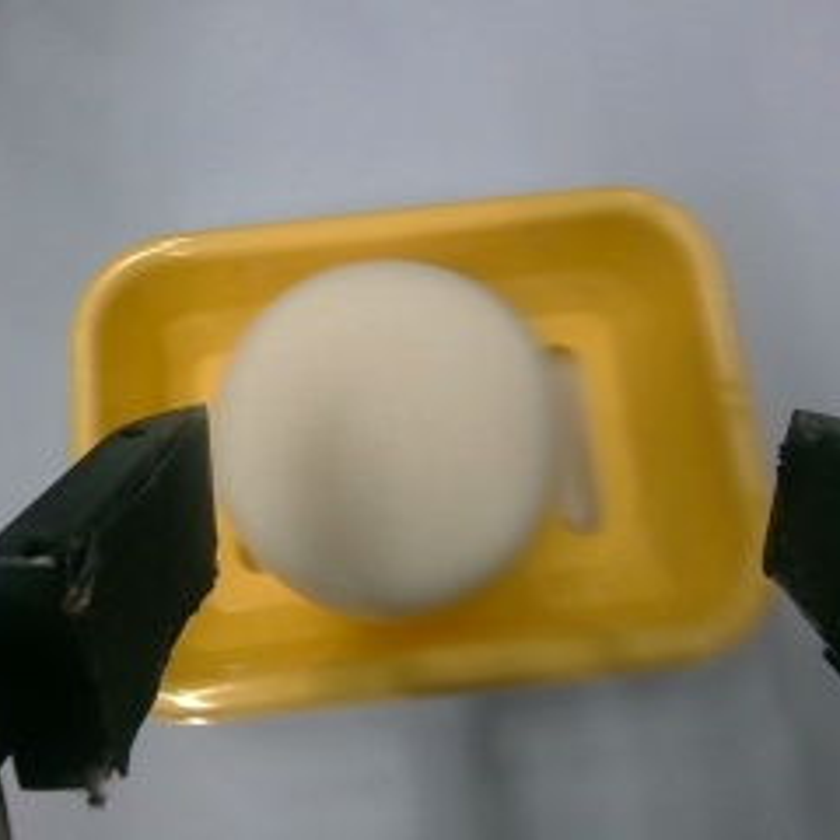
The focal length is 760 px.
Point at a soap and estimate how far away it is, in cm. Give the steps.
Location: (383, 435)
Opposite edges: (315, 278), (477, 585)
Apparent size = √((477 - 315)² + (585 - 278)²) = 347 px
Physical size ≈ 6.1 cm
Depth = focal length · physical size / apparent size = 760 · 6.1 / 347 = 13.4 cm
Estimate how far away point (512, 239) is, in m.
0.156
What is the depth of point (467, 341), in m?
0.134
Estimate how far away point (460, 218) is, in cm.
15.2
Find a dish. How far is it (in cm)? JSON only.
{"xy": [652, 278], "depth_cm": 15.8}
